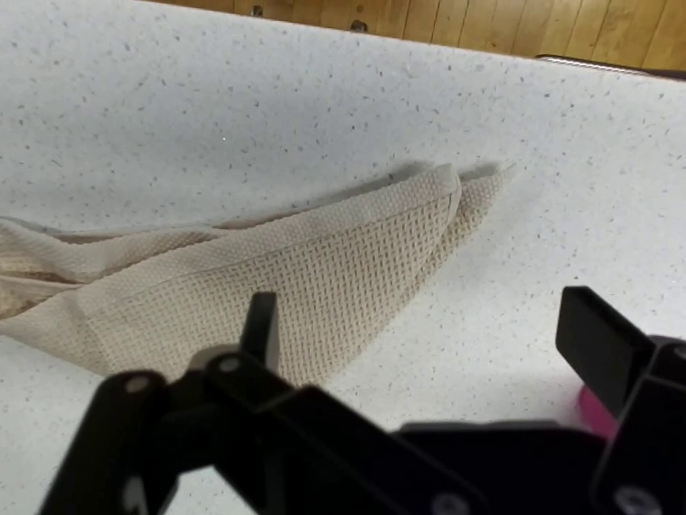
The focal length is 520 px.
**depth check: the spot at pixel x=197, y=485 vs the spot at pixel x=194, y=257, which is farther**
spot at pixel x=197, y=485

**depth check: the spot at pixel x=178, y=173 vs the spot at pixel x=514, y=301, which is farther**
spot at pixel x=514, y=301

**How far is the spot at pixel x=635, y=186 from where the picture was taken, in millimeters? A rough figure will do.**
326

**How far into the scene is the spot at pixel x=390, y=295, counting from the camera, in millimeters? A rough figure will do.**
323

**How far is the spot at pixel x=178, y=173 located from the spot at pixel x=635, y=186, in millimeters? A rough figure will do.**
274

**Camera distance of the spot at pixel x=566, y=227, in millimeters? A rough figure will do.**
333

